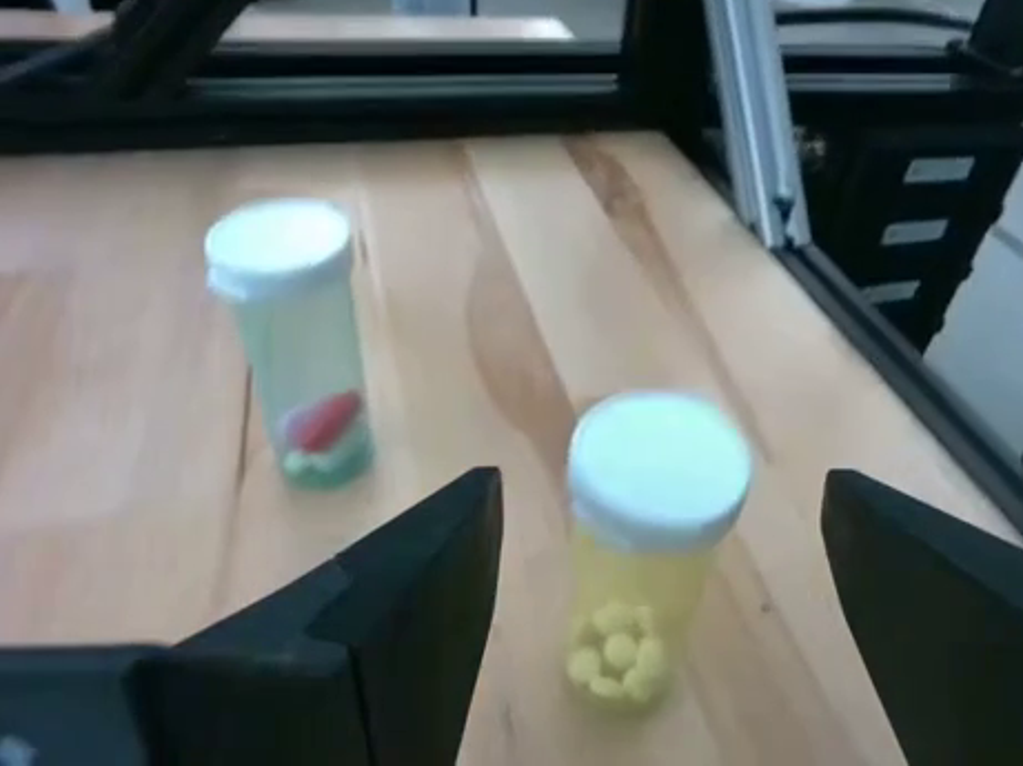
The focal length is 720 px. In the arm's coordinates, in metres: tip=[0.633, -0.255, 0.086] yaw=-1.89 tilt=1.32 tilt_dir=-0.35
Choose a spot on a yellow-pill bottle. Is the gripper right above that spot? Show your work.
Yellow-pill bottle: at (651, 549)
Going straight down, the gripper lands at: (667, 498)
Offset right in the image: about -0.004 m
Offset up in the image: about -0.012 m
Image right, in the arm's axes = (cos(yaw), sin(yaw)) = (cos(-1.89), sin(-1.89)) = (-0.314, -0.949)
Image up, in the arm's axes = (-sin(yaw), cos(yaw)) = (0.949, -0.314)
Move = offset right * image right + offset up * image up = -0.004 * (-0.314, -0.949) + (-0.012) * (0.949, -0.314) = (-0.010, 0.008) m
Target = tip + move = (0.633, -0.255) + (-0.010, 0.008) = (0.623, -0.247) m
Distance to move = sqrt((-0.010)^2 + 0.008^2) = 0.013 m
Lined up (within 0.02 m)? 0.013 < 0.02, so yes
